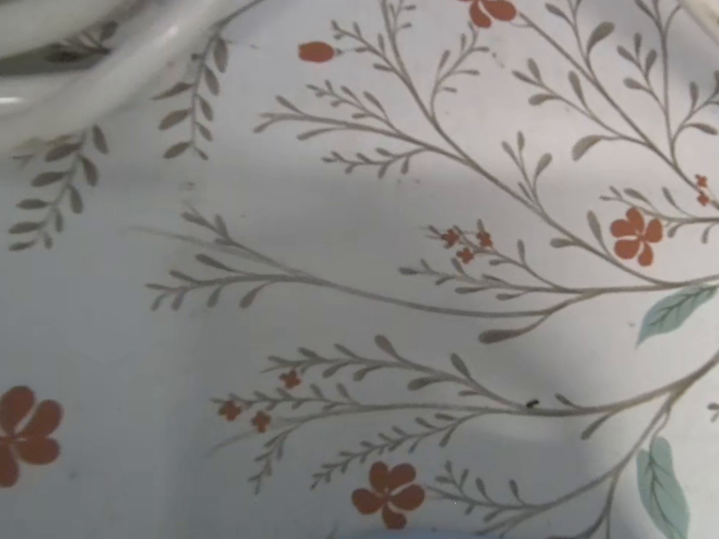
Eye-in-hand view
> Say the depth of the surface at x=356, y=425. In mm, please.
117 millimetres
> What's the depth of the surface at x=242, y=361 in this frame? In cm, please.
12.2 centimetres
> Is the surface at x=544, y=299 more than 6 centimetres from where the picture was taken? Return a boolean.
True
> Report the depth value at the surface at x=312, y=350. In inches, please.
4.8 inches
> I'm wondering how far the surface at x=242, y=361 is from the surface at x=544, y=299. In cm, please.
7.3 centimetres
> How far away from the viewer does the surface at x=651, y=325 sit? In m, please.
0.121 metres
